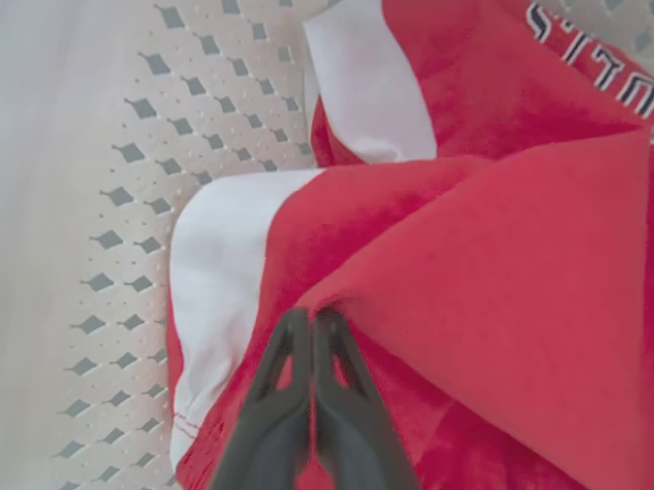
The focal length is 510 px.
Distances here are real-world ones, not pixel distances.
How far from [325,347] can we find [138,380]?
111mm

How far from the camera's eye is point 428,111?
0.140 metres

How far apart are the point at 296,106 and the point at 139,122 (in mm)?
69

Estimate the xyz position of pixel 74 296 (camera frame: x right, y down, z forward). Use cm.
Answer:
(-7.4, 1.5, 14.5)

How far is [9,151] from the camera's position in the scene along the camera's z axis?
0.121 m

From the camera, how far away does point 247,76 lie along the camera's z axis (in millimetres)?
181

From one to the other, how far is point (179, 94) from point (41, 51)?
4.6 centimetres

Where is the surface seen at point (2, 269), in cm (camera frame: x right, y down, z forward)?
(-8.3, 0.6, 12.5)

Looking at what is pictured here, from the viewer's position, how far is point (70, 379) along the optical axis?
148mm

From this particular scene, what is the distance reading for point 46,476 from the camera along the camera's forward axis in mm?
143

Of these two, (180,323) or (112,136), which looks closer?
(112,136)

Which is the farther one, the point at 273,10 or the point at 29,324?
the point at 273,10

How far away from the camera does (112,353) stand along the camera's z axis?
162 mm

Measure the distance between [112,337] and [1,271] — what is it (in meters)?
0.045

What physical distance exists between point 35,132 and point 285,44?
93 millimetres

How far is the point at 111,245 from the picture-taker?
15.3 cm

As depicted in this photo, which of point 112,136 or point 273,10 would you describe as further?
point 273,10

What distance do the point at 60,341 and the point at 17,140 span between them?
5.8 cm

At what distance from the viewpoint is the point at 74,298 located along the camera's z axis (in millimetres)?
145

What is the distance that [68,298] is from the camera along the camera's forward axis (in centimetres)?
14.4

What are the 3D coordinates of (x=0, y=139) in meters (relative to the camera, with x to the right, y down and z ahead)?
(-0.077, -0.025, 0.118)
